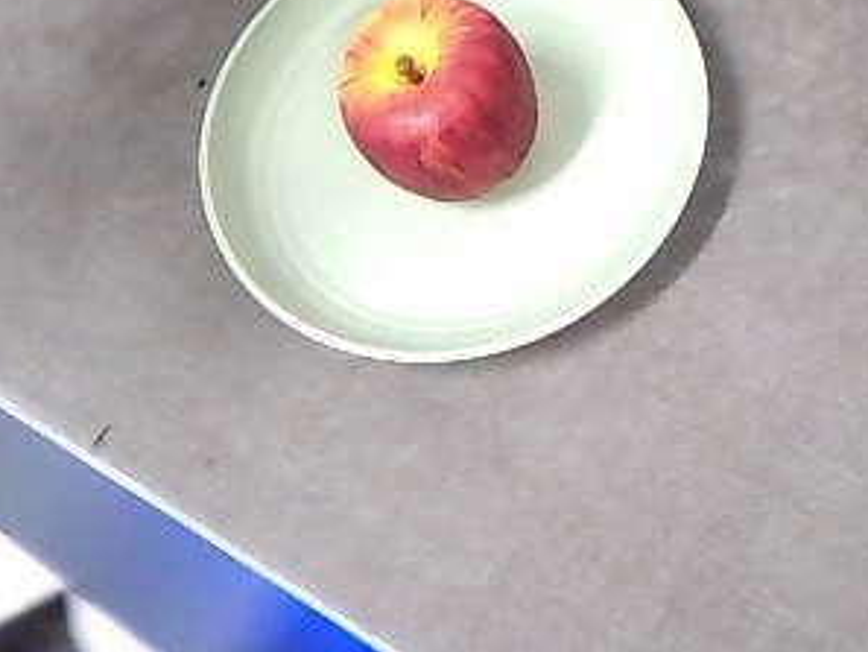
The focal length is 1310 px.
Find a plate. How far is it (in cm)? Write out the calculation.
Location: (454, 282)
Endpoints: (224, 251), (687, 19)
Size in the image = √((687 - 224)² + (251 - 19)²) = 518 px
Actual size ≈ 19.9 cm
Distance = focal length × actual size / size in the image = 1310 × 19.9 / 518 = 50.3 cm
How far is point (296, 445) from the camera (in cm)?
49.3
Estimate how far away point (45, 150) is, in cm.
56.2
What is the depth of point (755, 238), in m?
0.49
